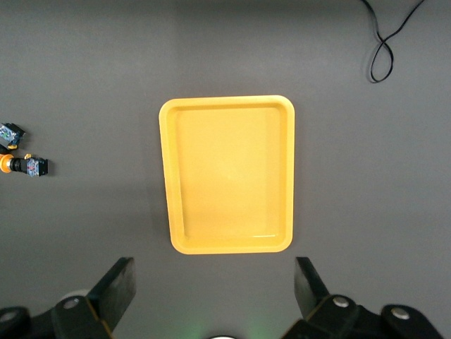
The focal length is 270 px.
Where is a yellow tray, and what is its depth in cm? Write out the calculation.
Pixel: (225, 173)
Opposite edges: (226, 97), (230, 253)
Apparent span = √((230 − 226)² + (253 − 97)²) = 156 px
Actual span ≈ 33.1 cm
Distance = focal length × actual span / apparent span = 270 × 33.1 / 156 = 57.3 cm
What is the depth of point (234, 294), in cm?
65.9
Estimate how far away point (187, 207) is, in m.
0.607
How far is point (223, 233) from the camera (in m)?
0.621
